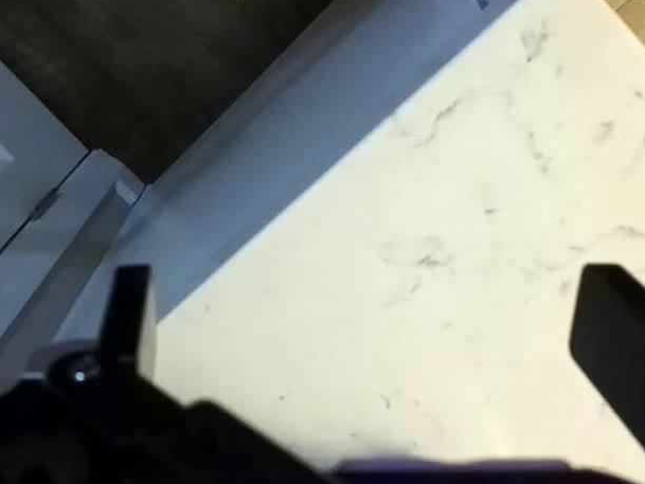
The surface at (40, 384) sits four inches from the camera.
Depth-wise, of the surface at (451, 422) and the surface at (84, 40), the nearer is the surface at (451, 422).
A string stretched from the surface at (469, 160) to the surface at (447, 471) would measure thirteen inches.
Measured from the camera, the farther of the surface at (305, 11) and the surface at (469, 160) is the surface at (305, 11).
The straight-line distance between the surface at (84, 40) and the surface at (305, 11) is sixteen inches.
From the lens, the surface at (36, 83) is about fifty-five inches away.
